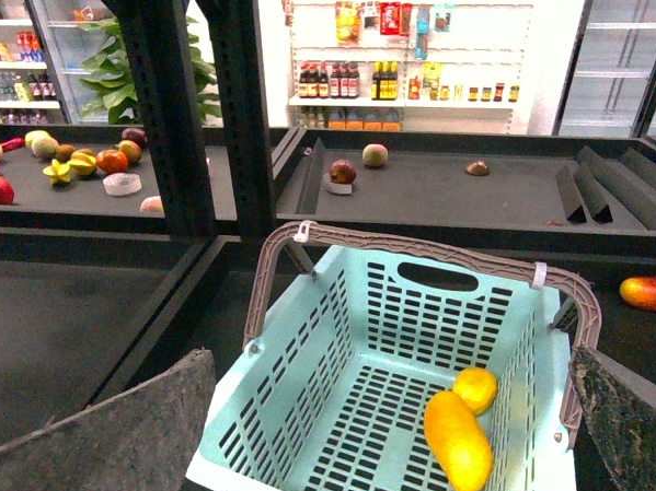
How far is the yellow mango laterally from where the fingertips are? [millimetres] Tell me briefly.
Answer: 118 mm right, more or less.
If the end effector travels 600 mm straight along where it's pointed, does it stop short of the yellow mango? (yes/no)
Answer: No
